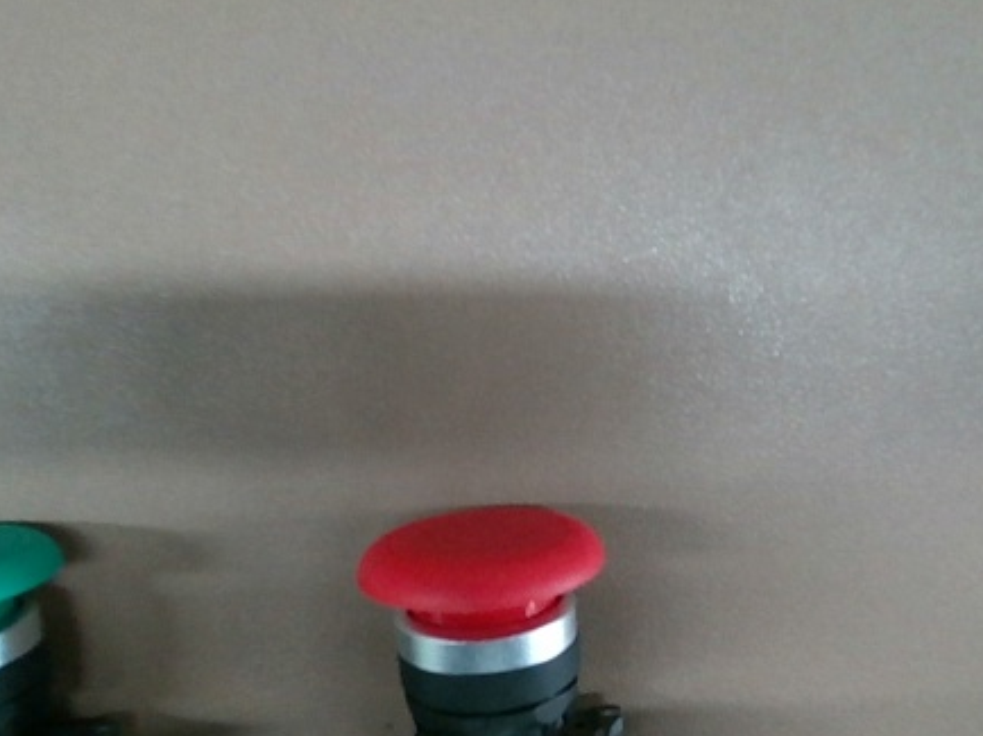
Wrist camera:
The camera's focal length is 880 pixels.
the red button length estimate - 3.9 cm.
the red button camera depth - 13.6 cm.
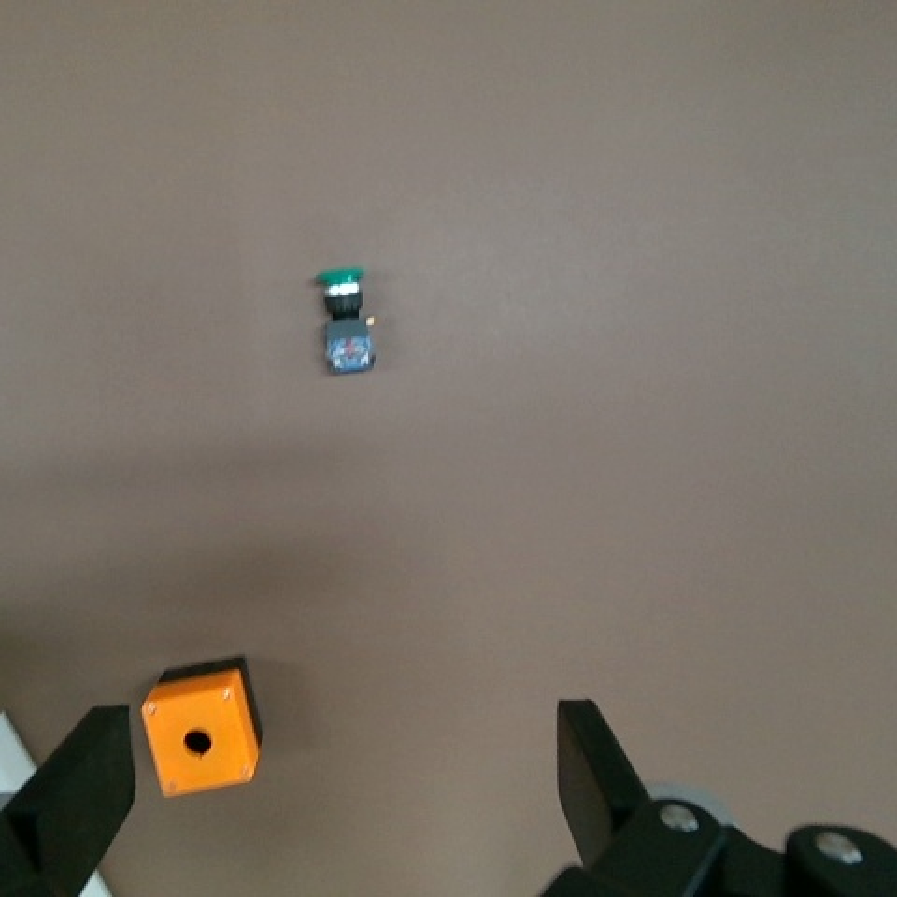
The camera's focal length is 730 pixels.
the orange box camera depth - 56.1 cm.
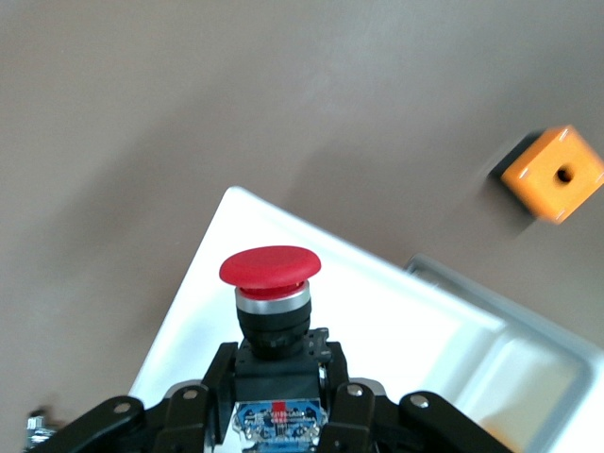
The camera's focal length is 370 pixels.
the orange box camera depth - 40.4 cm.
